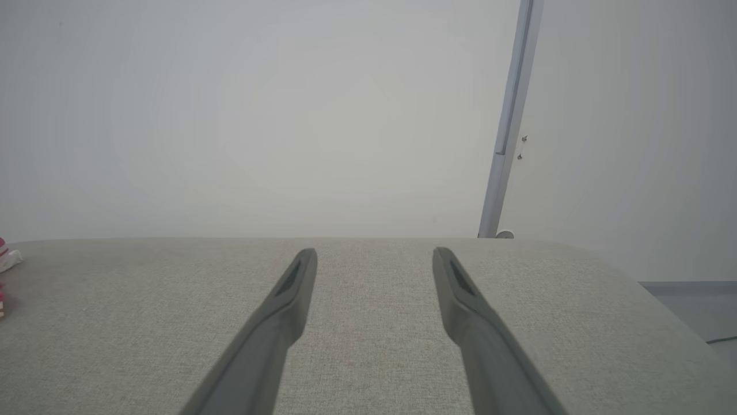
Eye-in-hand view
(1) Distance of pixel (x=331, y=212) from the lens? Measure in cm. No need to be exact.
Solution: 62 cm
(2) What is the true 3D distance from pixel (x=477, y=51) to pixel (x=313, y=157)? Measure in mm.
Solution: 357 mm
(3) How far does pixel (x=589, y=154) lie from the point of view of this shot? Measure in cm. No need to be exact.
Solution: 60 cm
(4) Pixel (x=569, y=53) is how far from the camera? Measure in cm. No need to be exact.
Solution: 51 cm
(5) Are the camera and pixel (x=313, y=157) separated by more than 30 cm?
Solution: Yes
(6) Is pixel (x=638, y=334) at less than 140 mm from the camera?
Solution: No
